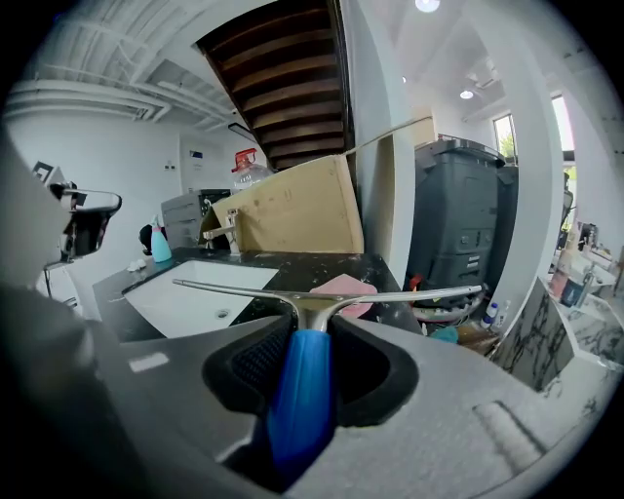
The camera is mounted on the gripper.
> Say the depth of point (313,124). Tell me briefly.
Estimated at 155.8 centimeters.
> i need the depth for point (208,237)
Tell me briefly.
About 36.8 centimeters.
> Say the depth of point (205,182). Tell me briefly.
About 213.9 centimeters.
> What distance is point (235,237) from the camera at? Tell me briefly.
Depth: 47.5 centimeters.
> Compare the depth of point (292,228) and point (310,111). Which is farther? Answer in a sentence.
The farther one is point (310,111).
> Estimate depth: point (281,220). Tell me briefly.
Looks like 46.0 centimeters.
